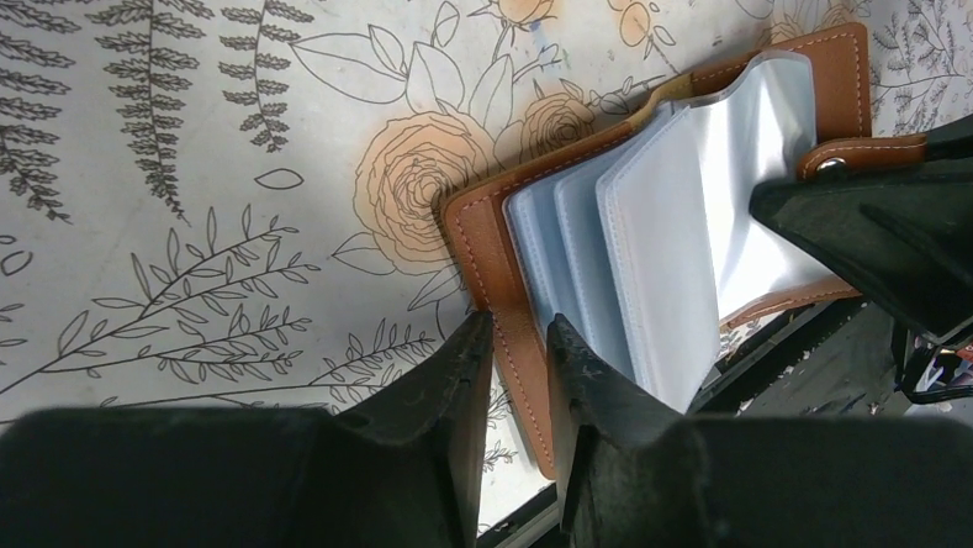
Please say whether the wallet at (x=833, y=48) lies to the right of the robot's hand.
Yes

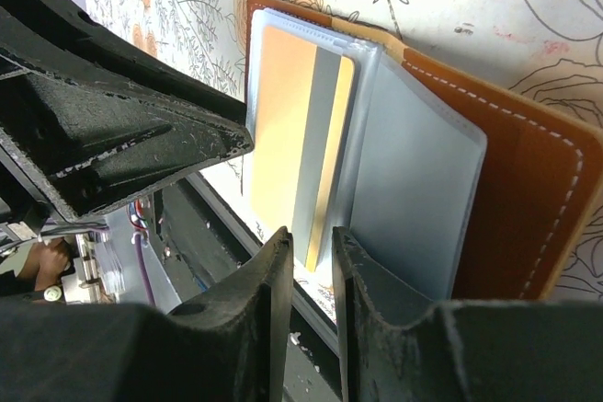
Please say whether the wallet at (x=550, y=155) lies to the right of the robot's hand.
Yes

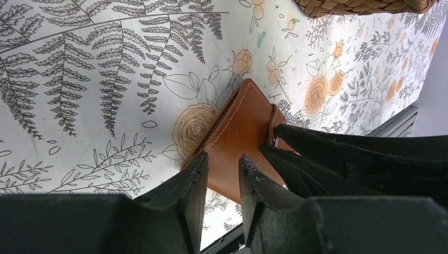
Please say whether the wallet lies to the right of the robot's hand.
Yes

